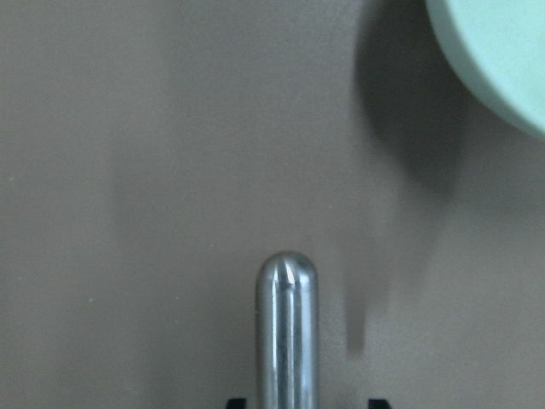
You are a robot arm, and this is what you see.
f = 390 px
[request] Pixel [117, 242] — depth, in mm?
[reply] Approx. 176 millimeters
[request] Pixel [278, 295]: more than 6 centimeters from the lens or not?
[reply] Yes
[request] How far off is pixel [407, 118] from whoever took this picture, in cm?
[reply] Approx. 16.2 centimeters
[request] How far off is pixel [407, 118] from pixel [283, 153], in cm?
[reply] Approx. 5.3 centimeters
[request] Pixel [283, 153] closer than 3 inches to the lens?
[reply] No
